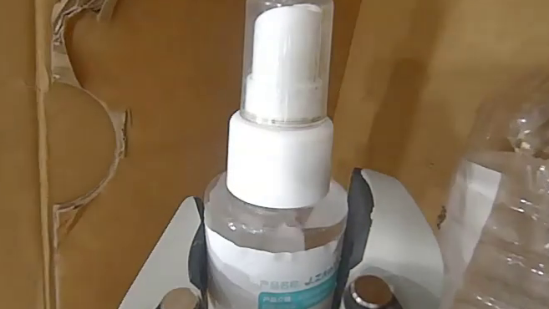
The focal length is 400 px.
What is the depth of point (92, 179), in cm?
16.3
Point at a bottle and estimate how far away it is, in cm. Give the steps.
Position in the image: (277, 211)
Edges: (204, 214), (344, 220)
Size in pixels = √((344 − 204)² + (220 − 214)²) = 140 px
True size ≈ 3.4 cm
Distance from the camera = focal length × true size / size in pixels = 400 × 3.4 / 140 = 9.7 cm
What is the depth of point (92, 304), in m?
0.19
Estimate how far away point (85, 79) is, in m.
0.15
